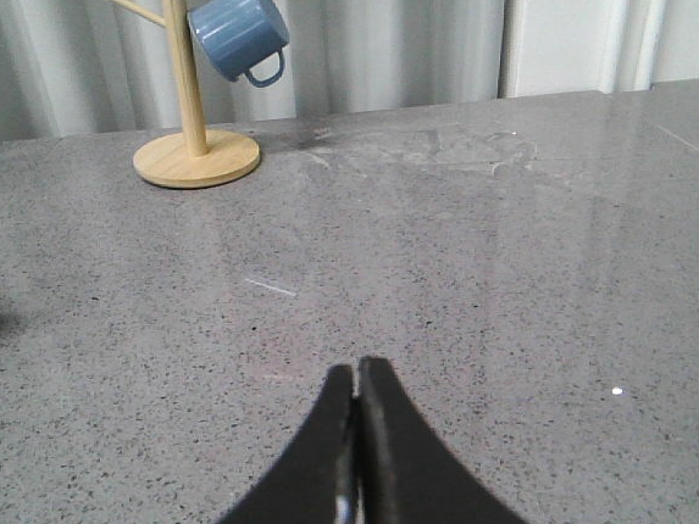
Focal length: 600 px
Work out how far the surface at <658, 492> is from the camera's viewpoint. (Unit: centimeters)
28.1 cm

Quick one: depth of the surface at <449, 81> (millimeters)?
781 mm

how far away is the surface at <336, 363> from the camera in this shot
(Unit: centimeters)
36.4 cm

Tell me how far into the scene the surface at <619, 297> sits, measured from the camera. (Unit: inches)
16.0 in

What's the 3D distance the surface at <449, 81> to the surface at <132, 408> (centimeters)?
59.9 cm

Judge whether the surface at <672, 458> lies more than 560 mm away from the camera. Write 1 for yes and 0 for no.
0

